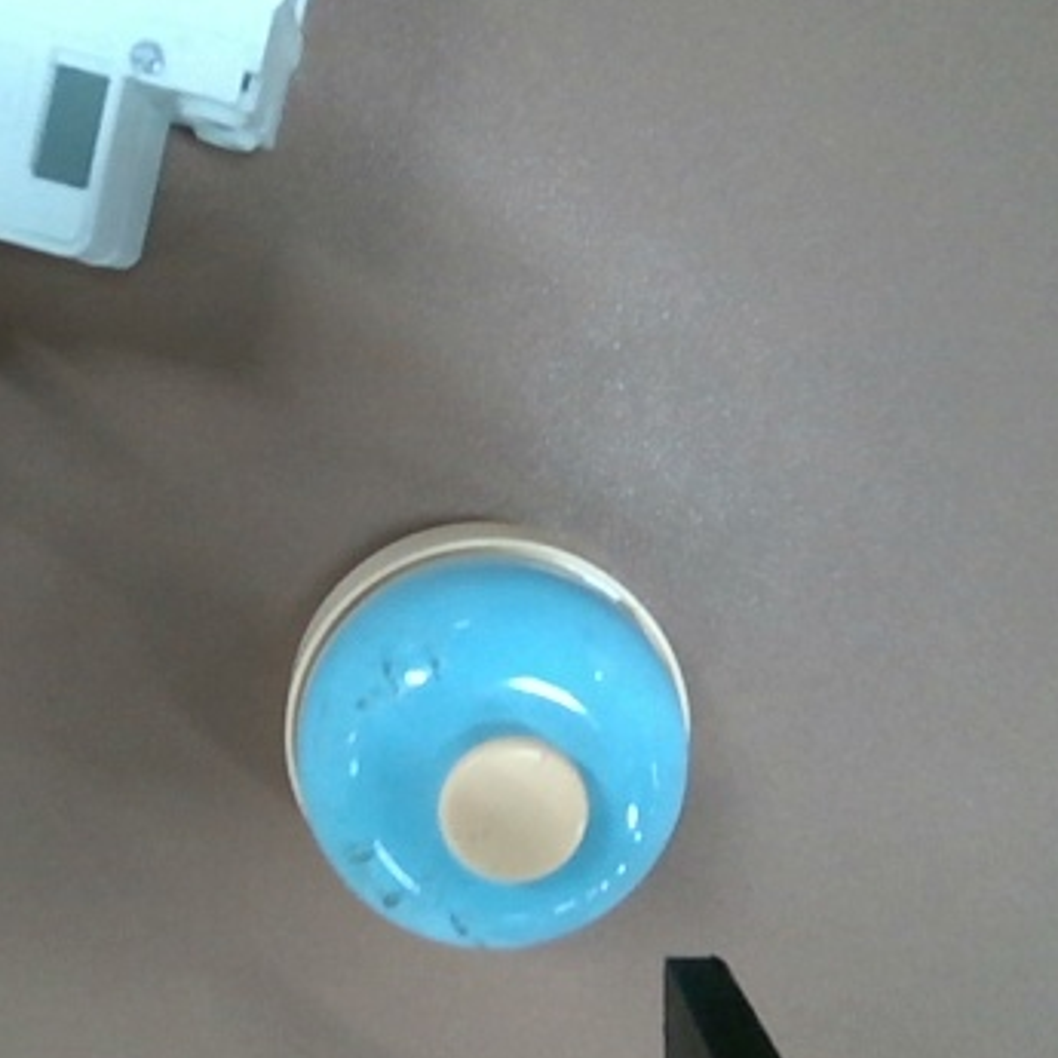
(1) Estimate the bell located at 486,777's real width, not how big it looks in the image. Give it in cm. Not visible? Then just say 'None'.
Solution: 6.0 centimetres
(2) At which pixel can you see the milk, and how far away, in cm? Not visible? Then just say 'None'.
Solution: None
